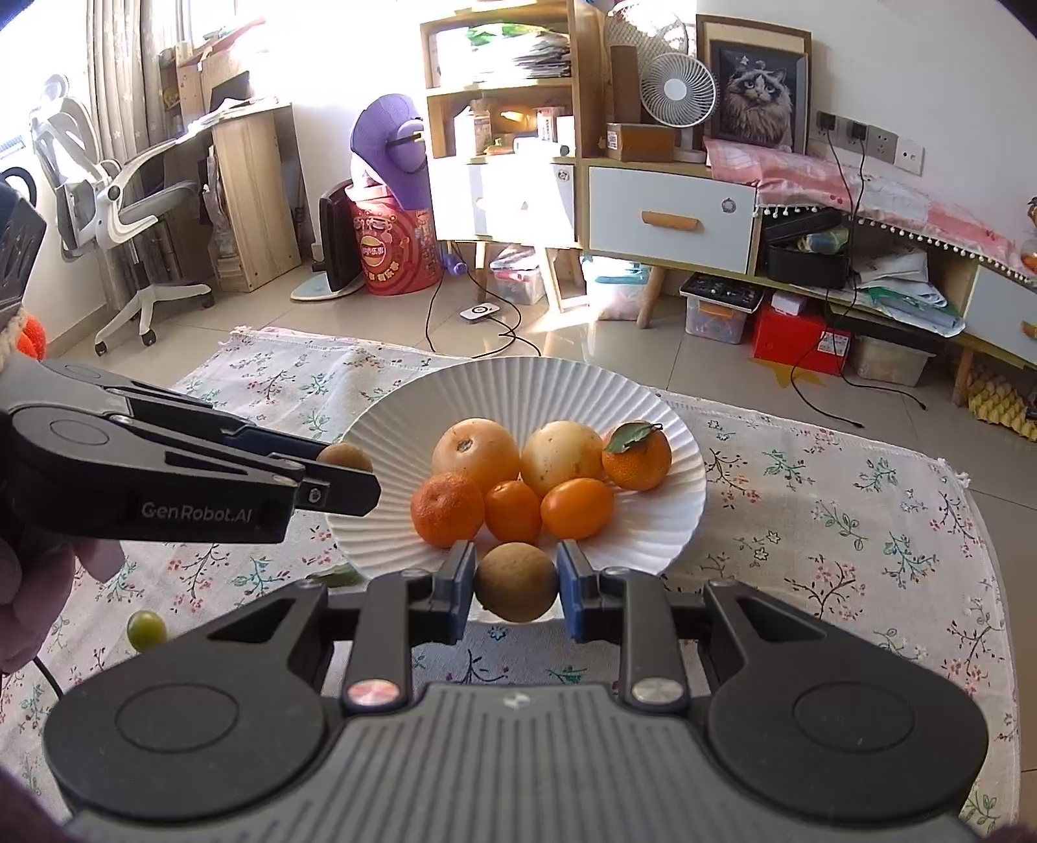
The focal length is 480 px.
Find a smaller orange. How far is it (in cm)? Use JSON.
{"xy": [512, 504], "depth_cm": 24.2}
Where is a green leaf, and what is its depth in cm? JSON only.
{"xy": [628, 434], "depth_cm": 24.3}
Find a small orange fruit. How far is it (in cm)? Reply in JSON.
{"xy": [448, 510], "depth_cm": 22.8}
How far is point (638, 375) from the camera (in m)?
0.980
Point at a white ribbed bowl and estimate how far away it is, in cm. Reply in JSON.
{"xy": [524, 393], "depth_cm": 33.2}
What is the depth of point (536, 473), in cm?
26.3
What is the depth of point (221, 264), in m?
1.566
